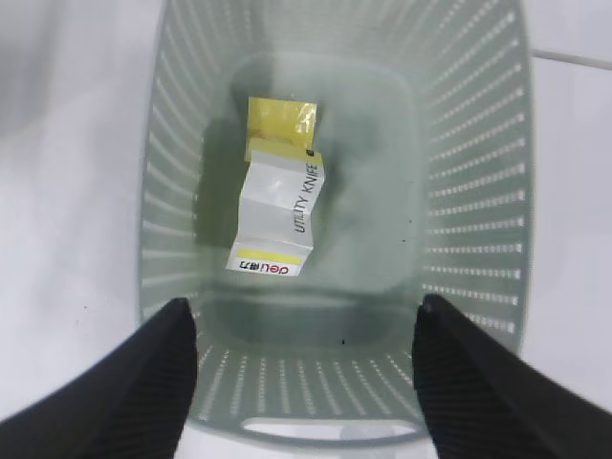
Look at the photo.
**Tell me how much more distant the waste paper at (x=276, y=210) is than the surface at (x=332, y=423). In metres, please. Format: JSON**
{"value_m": 0.042}

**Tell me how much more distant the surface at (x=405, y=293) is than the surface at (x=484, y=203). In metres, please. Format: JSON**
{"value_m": 0.048}

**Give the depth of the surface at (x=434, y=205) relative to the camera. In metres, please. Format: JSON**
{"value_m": 0.266}

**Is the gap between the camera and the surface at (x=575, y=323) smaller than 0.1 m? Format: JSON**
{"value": false}

